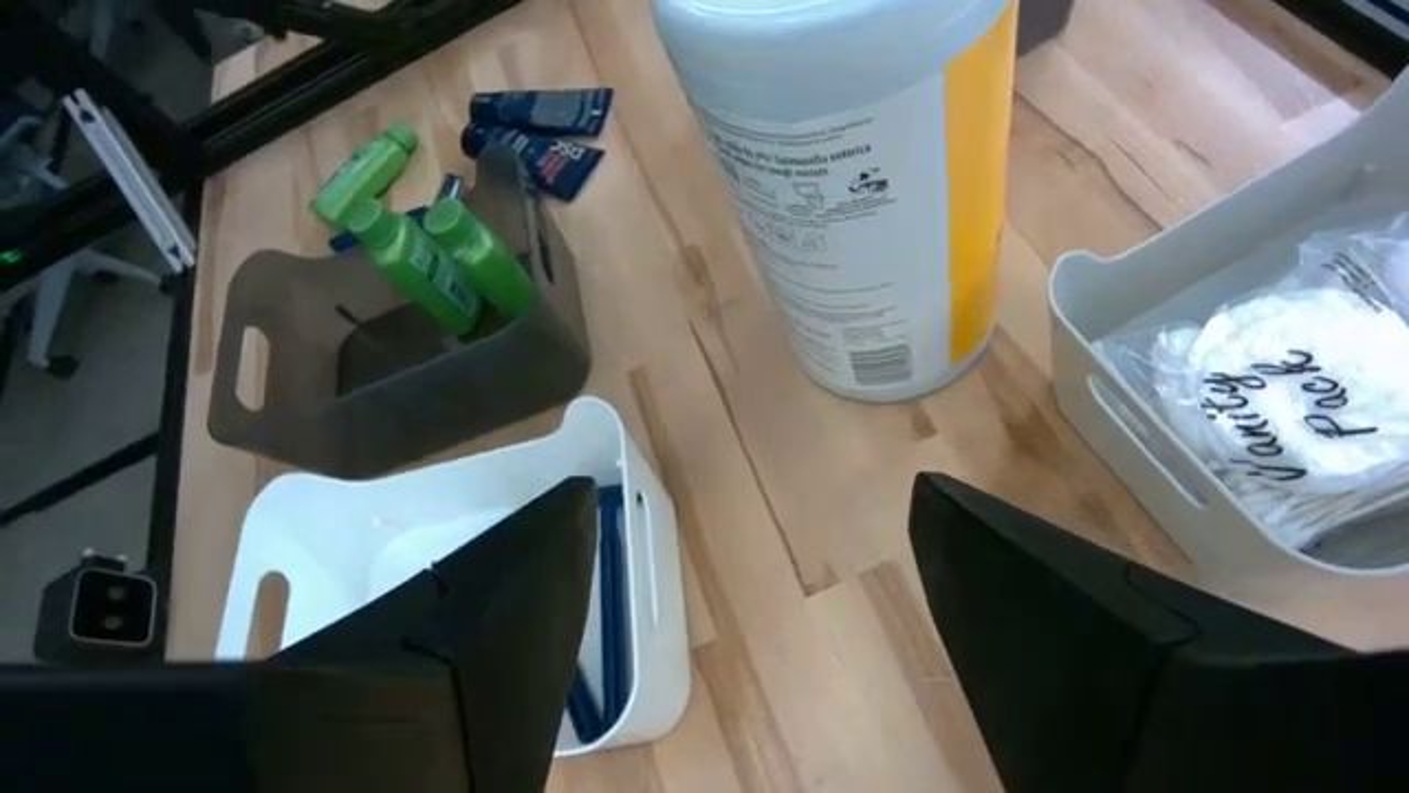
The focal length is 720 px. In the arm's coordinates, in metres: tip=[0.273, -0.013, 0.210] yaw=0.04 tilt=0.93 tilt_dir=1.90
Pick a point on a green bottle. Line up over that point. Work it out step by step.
Green bottle: at (419, 267)
Where the gripper would land: (922, 692)
Offset right in the image ≈ -0.233 m
Offset up in the image ≈ 0.220 m
Image right, in the arm's axes = (cos(yaw), sin(yaw)) = (cos(0.04), sin(0.04)) = (0.999, 0.040)
Image up, in the arm's axes = (-sin(yaw), cos(yaw)) = (-0.040, 0.999)
Move = offset right * image right + offset up * image up = -0.233 * (0.999, 0.040) + 0.220 * (-0.040, 0.999) = (-0.242, 0.210) m
Target = tip + move = (0.273, -0.013) + (-0.242, 0.210) = (0.031, 0.197) m
Length of the move = sqrt((-0.242)^2 + 0.210^2) = 0.320 m
Lined up already (within 0.02 m)? 0.320 >= 0.02, so no
